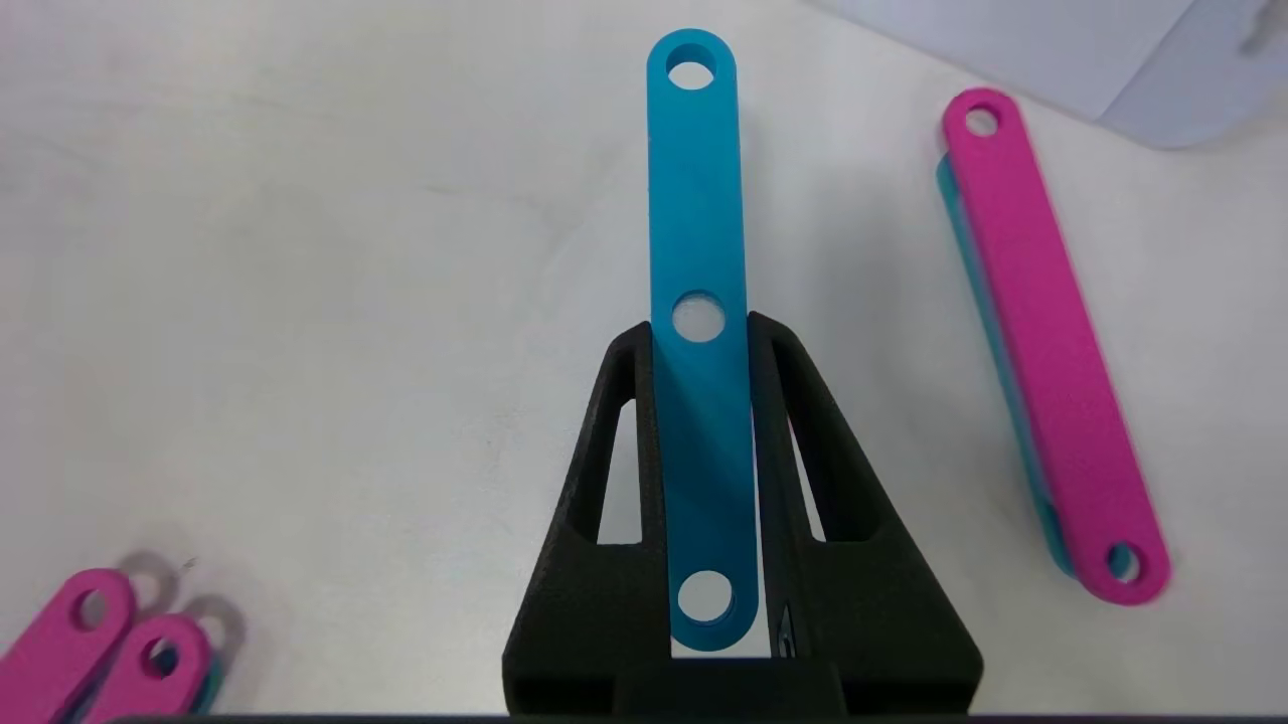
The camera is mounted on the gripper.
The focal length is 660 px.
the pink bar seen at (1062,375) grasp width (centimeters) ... 2.1
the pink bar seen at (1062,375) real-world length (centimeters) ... 13.1
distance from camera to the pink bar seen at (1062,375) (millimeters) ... 156
